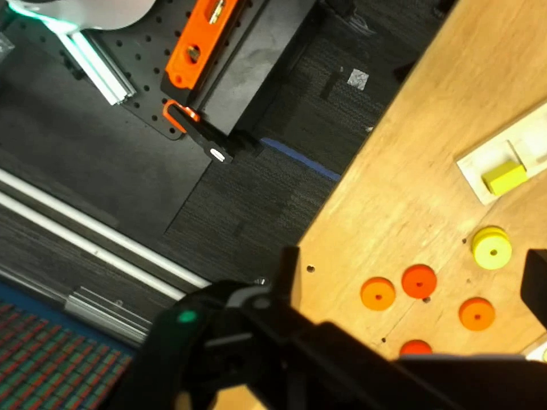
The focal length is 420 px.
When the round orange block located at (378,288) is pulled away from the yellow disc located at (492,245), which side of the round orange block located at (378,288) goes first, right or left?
left
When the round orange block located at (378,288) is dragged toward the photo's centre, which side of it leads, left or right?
left
